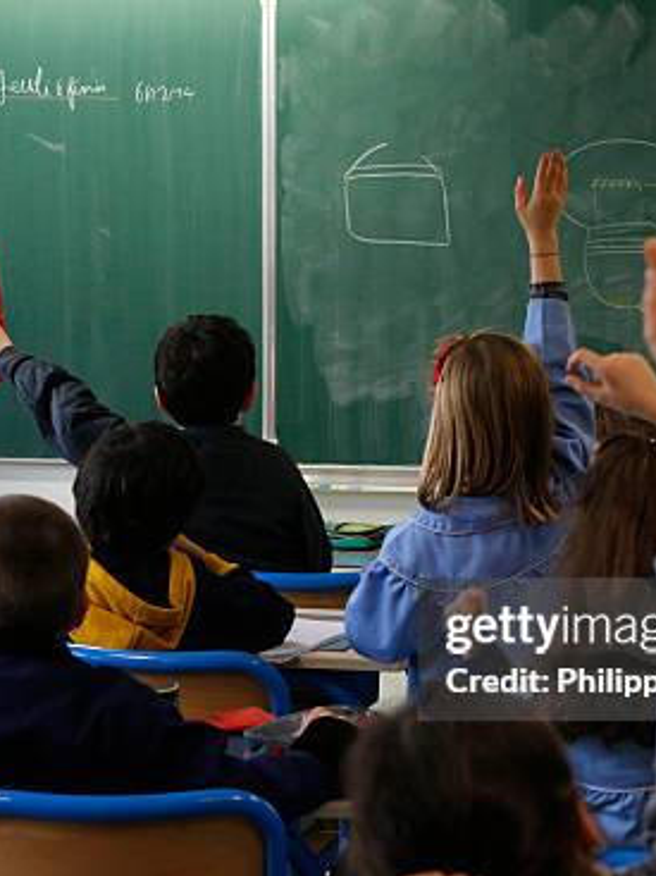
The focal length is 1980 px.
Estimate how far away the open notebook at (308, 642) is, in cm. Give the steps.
Endpoints: (260, 655), (344, 633)
Physical size ~ 16.8 cm
Size in the image = sqrt((344 - 260)**2 + (655 - 633)**2) = 87 px
Distance = focal length * physical size / size in the image = 1980 * 16.8 / 87 = 382.3 cm
